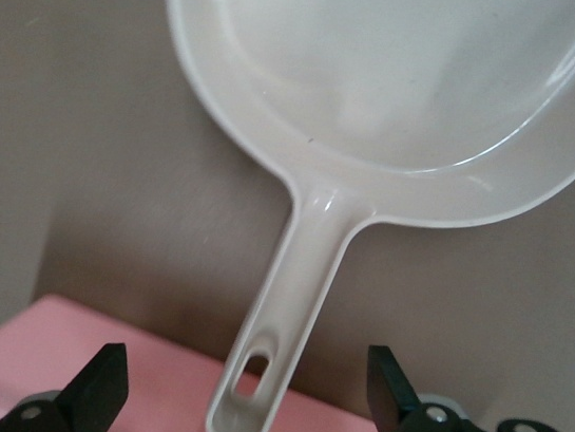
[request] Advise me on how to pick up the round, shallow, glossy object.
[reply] Grip it firmly by its long handle and keep it level so it doesn't tip.
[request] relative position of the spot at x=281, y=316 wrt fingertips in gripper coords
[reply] Head 1.4 cm right, 1.6 cm up and 1.9 cm forward.
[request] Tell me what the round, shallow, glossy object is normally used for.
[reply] It looks like a pan or scoop, normally used for holding or scooping food or liquid.
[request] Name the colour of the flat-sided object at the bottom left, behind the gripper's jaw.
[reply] Pink
